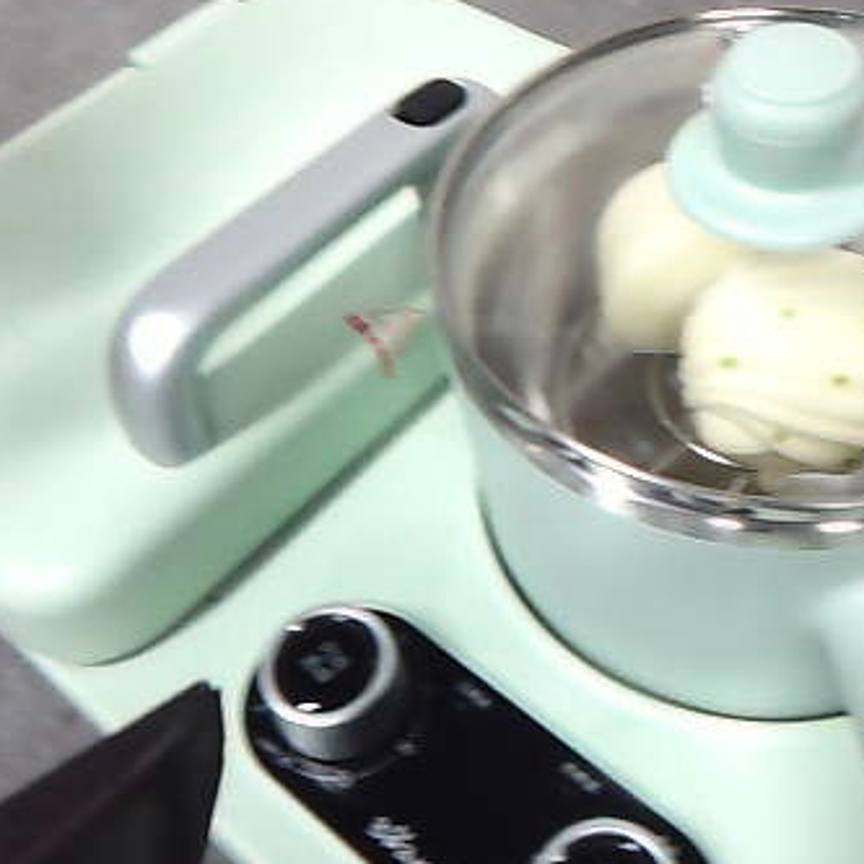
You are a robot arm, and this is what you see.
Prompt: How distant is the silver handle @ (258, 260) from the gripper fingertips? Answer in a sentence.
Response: The gap from the gripper tips to the silver handle @ (258, 260) is around 20.2 centimeters.

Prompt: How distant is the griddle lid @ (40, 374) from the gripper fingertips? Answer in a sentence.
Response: The gap from the gripper tips to the griddle lid @ (40, 374) is around 25.0 centimeters.

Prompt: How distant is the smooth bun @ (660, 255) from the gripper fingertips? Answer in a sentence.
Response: The gap from the gripper tips to the smooth bun @ (660, 255) is around 18.8 centimeters.

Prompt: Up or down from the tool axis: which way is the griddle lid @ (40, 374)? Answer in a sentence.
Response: In gripper coordinates, pointing straight at the griddle lid @ (40, 374) requires the gripper to move down.

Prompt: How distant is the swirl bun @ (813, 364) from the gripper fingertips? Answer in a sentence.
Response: The gap from the gripper tips to the swirl bun @ (813, 364) is around 15.5 centimeters.

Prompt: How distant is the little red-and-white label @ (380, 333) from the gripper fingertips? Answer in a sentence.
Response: The gap from the gripper tips to the little red-and-white label @ (380, 333) is around 21.9 centimeters.

